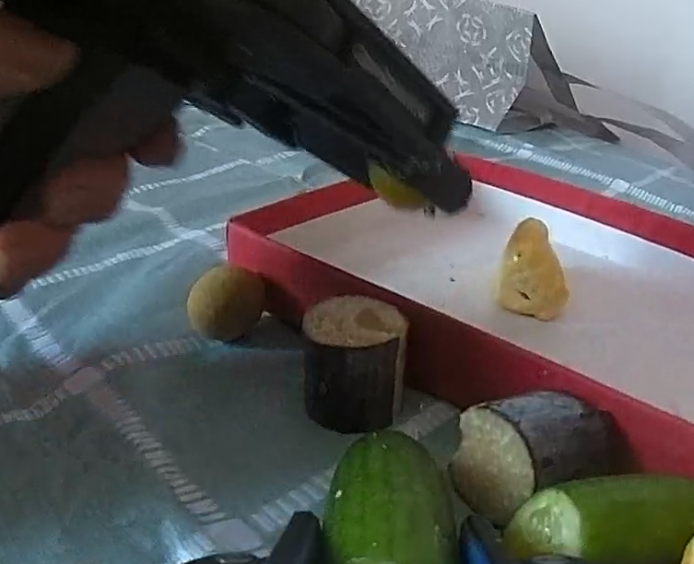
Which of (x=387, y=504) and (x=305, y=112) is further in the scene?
(x=305, y=112)

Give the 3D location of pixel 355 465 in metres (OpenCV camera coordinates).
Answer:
(0.002, 0.040, 0.146)

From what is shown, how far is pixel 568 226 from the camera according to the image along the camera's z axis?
0.381 meters

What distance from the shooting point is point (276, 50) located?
0.163 m

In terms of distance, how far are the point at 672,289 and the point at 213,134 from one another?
37.5 cm

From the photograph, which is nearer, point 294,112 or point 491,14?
point 294,112

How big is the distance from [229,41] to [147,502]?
0.129 meters

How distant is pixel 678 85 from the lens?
2.461 ft

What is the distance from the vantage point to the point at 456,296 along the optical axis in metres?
0.312

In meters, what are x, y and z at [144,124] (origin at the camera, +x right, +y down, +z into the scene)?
(-0.057, -0.045, 0.184)

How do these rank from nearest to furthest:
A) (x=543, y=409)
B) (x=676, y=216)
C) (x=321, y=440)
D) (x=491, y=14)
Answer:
1. (x=543, y=409)
2. (x=321, y=440)
3. (x=676, y=216)
4. (x=491, y=14)

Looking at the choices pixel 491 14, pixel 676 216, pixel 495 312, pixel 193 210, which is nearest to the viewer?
pixel 495 312

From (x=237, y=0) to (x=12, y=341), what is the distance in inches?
6.91

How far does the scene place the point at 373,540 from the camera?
0.395 feet

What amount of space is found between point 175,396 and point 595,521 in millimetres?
147

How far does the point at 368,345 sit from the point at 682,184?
0.457m

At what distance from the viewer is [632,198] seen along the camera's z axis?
0.486 meters

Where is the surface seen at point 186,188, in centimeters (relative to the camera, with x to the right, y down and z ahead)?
(-10.1, -6.0, 42.5)

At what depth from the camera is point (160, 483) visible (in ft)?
0.635

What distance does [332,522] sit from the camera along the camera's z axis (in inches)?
5.14

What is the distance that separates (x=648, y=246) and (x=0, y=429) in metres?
0.328

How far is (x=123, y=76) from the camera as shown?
170 millimetres

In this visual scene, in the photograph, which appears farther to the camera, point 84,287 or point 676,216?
point 676,216
